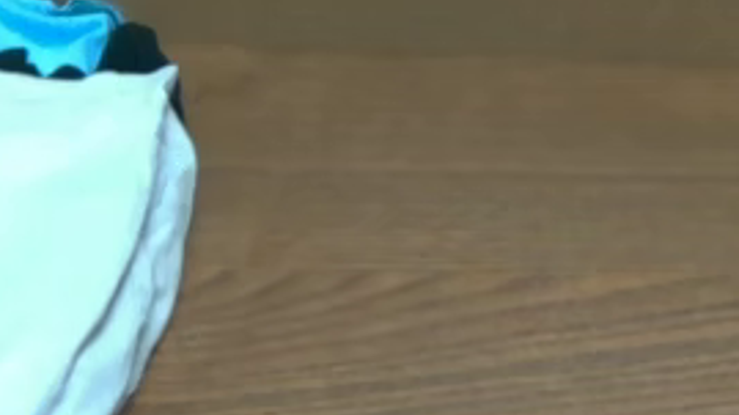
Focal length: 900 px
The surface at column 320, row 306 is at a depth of 388 millimetres.
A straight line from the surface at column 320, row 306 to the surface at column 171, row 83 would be 153 millimetres long.
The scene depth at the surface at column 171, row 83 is 463 millimetres.
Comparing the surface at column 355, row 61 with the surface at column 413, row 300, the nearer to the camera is the surface at column 413, row 300.
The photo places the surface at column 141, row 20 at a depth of 606 millimetres.
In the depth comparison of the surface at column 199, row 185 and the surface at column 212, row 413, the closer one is the surface at column 212, row 413.
